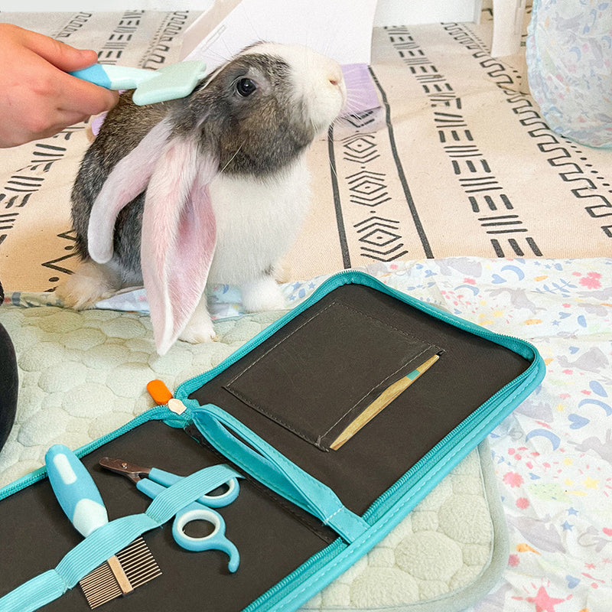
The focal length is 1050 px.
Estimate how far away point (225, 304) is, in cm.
117.3
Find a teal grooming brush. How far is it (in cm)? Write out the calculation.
Position in the image: (147, 80)
Opposite edges: (70, 73), (199, 80)
Size in pixels = sqrt((199 - 70)**2 + (80 - 73)**2) = 129 px
Actual size ~ 11.5 cm
Distance from the camera = focal length * actual size / size in pixels = 1050 * 11.5 / 129 = 93.6 cm
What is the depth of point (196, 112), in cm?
96.9
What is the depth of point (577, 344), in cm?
102.5
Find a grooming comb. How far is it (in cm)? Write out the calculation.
Position in the image: (94, 518)
Opposite edges: (53, 446), (129, 591)
Size in pixels = sqrt((129 - 53)**2 + (591 - 446)**2) = 164 px
Actual size ~ 12.5 cm
Distance from the camera = focal length * actual size / size in pixels = 1050 * 12.5 / 164 = 80.0 cm
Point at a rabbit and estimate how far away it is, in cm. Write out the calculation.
Position in the image: (203, 189)
Opposite edges: (84, 306), (318, 53)
Size in pixels = sqrt((318 - 84)**2 + (306 - 53)**2) = 345 px
Actual size ~ 32.0 cm
Distance from the camera = focal length * actual size / size in pixels = 1050 * 32.0 / 345 = 97.4 cm
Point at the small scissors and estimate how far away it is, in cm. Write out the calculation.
Position in the image: (187, 513)
Opposite edges: (104, 457), (239, 555)
Size in pixels = sqrt((239 - 104)**2 + (555 - 457)**2) = 167 px
Actual size ~ 13.0 cm
Distance from the camera = focal length * actual size / size in pixels = 1050 * 13.0 / 167 = 81.7 cm
